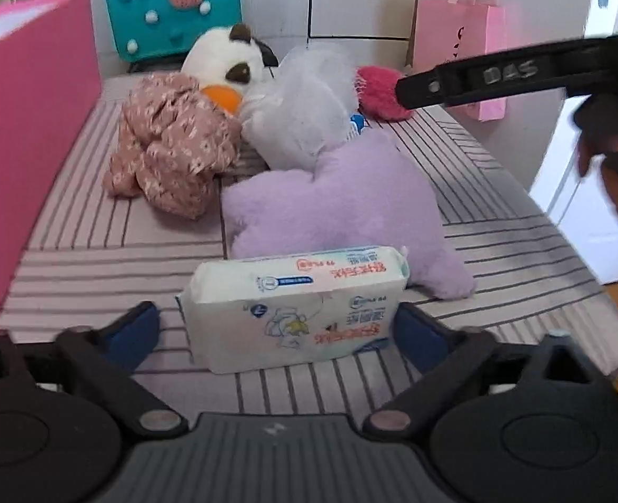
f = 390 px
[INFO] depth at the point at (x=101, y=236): 0.200 meters
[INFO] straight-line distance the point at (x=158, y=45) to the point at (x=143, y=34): 0.047 meters
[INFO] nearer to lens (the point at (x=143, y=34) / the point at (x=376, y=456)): the point at (x=376, y=456)
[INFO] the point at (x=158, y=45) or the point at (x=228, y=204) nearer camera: the point at (x=228, y=204)
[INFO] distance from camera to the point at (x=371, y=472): 0.052 meters
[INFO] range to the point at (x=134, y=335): 0.114 meters
